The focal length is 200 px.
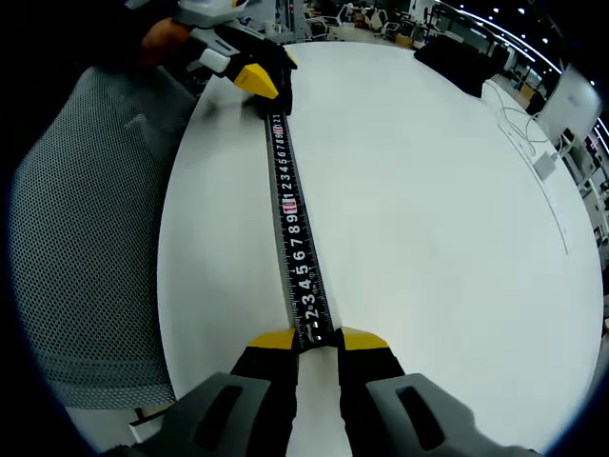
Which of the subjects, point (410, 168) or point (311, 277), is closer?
point (311, 277)

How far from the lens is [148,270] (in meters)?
0.142

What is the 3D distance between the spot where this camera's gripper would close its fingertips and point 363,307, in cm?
3.4

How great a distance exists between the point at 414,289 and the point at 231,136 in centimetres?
24.3

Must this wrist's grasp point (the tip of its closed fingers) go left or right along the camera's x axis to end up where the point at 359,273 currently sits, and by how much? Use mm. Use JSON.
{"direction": "right", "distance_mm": 30}

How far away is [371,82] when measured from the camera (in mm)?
260

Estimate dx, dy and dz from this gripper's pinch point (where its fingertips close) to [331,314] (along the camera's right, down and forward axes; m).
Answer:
(0.009, -0.007, 0.005)

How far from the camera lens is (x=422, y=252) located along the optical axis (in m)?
0.148

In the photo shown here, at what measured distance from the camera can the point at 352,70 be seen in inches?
11.01

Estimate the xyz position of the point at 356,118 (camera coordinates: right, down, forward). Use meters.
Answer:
(0.053, -0.140, 0.213)

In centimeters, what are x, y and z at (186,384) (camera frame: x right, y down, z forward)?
(-10.3, 12.3, 10.7)

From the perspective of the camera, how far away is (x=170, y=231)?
159 mm

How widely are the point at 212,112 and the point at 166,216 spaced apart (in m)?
0.175

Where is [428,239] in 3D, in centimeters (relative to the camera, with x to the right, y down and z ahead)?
(9.9, 0.4, 15.2)

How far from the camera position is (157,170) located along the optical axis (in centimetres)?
17.9

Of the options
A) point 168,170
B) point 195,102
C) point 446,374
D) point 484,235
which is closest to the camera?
point 446,374

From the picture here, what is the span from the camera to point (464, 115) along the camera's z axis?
0.788 ft

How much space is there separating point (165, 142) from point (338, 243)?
259 millimetres

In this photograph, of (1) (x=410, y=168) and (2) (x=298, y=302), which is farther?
(1) (x=410, y=168)

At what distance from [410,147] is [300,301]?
0.647 feet

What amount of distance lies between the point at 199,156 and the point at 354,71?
0.306 m

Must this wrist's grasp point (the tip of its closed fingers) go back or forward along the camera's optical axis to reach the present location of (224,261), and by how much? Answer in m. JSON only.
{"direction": "forward", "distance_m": 0.022}

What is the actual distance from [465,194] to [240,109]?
0.301m

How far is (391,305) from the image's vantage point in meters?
0.134

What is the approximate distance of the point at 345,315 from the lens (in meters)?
0.132

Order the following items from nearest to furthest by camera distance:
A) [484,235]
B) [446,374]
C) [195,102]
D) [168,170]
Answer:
[446,374], [484,235], [168,170], [195,102]
